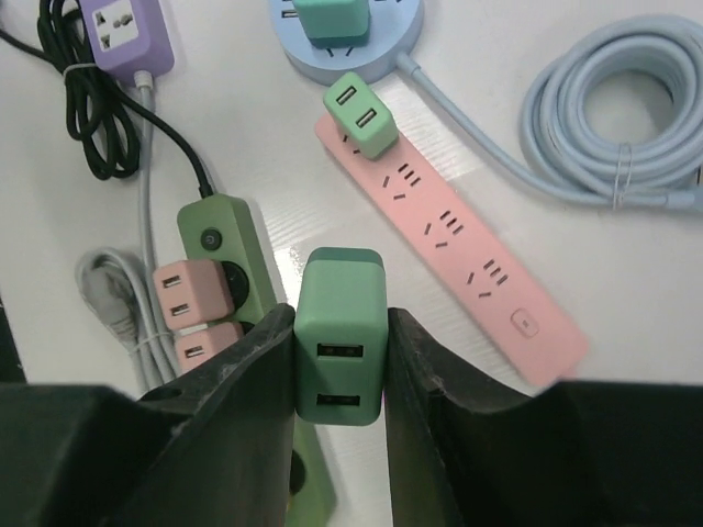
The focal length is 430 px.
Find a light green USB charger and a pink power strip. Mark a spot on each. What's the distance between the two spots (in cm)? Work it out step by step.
Light green USB charger: pixel (341, 328), depth ≈ 11.3 cm
Pink power strip: pixel (491, 284), depth ≈ 27.3 cm
Offset in the image plane ≈ 9.3 cm
Depth offset = 27.3 - 11.3 = 16.0 cm
Distance = √(offset in the image plane² + depth offset²) = √(9.3² + 16.0²) = 18.5 cm
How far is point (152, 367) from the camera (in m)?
0.324
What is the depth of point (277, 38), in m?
0.331
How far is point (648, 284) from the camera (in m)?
0.281
